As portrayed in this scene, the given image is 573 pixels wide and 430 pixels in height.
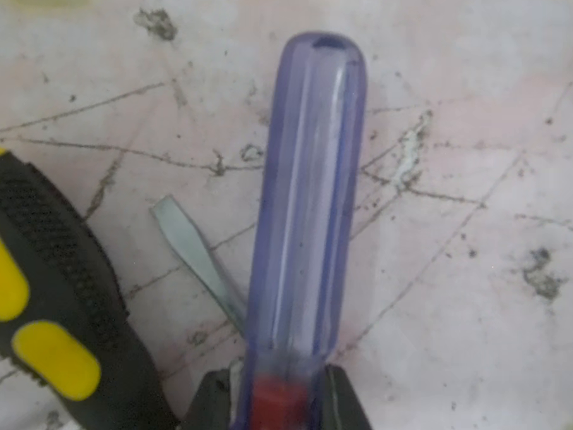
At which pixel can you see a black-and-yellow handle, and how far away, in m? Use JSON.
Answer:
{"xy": [27, 270], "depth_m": 0.082}

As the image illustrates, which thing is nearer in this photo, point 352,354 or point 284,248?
point 284,248

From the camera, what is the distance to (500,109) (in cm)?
10.4

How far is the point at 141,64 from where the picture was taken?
96 millimetres

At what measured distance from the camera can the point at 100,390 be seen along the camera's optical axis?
93mm

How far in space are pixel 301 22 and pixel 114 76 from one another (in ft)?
0.151

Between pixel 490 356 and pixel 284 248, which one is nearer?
pixel 284 248

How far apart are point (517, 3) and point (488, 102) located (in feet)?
0.075

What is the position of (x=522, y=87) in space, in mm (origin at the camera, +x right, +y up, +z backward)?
(57, 29, -103)

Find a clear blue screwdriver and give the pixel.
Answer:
(306, 204)

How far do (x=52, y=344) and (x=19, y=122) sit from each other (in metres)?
0.049

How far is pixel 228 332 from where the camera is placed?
0.367 feet

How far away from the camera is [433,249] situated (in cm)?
11.0

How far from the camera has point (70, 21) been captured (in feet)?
0.304

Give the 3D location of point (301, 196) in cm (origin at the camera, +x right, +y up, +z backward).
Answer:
(0.3, 0.4, -8.0)

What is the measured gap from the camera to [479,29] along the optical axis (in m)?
0.099

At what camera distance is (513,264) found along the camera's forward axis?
0.112m

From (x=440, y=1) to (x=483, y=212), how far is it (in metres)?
0.049
